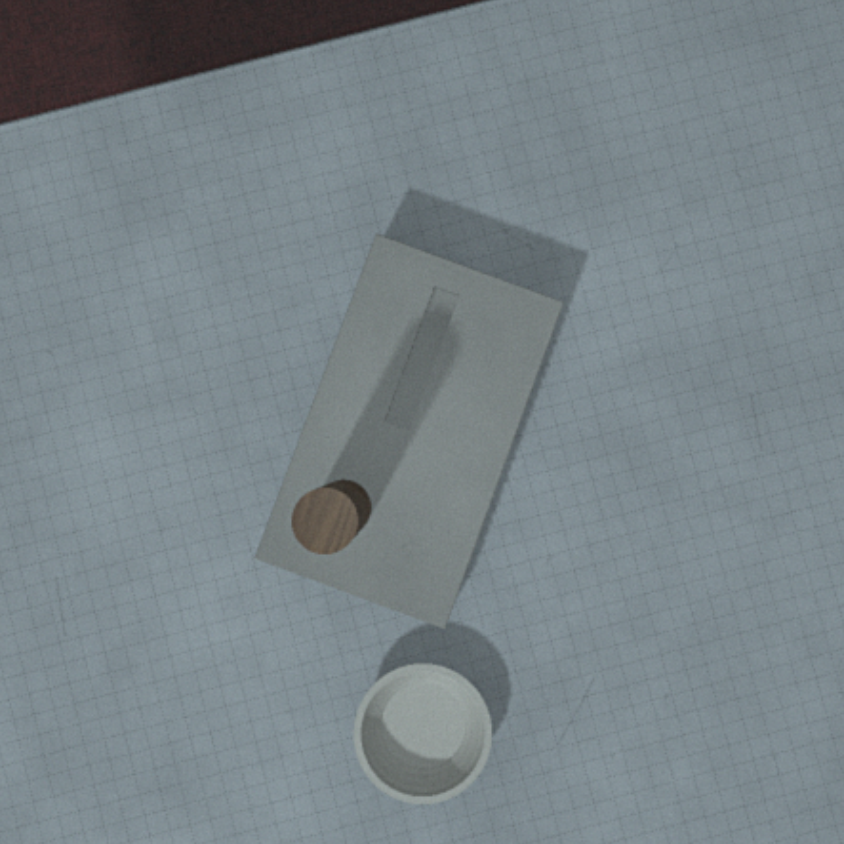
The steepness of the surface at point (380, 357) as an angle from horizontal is 0 degrees.
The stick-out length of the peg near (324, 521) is 65 mm.
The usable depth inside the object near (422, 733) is 13 mm.
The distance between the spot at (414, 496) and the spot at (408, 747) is 122 mm.
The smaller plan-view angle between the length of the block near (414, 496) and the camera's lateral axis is 70 degrees.
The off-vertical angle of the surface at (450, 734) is 90 degrees.
